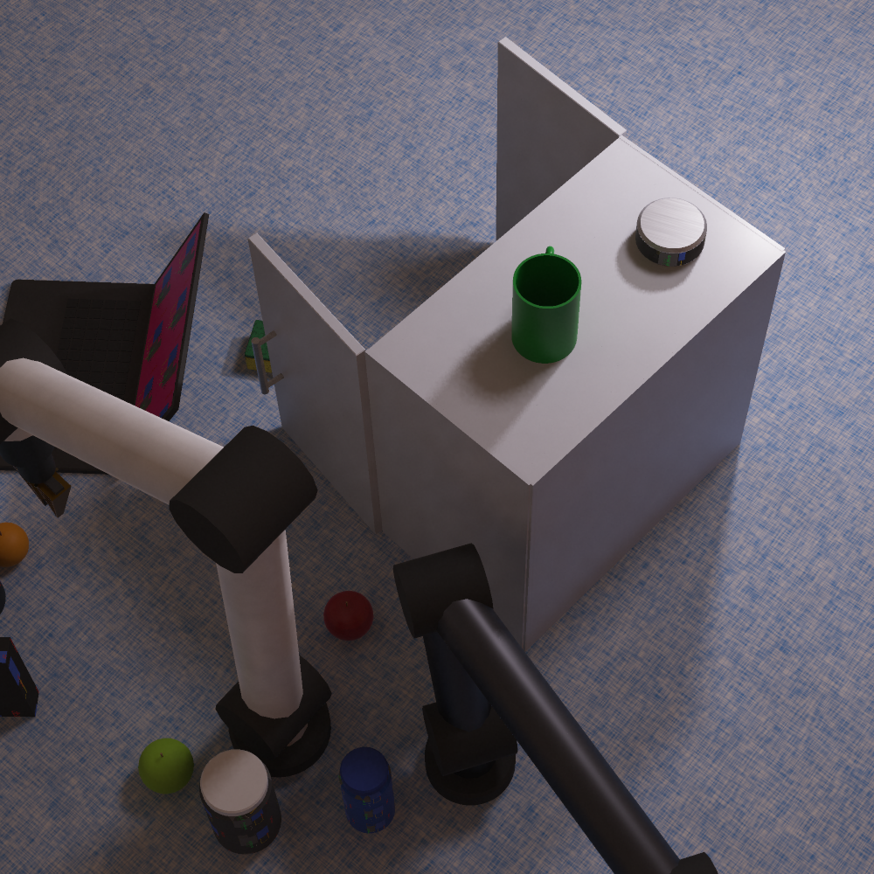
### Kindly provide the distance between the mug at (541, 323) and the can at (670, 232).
Looks like 24 cm.

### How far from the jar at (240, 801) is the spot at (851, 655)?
Roughly 84 cm in a straight line.

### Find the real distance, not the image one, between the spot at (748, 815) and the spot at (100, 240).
I get 131 cm.

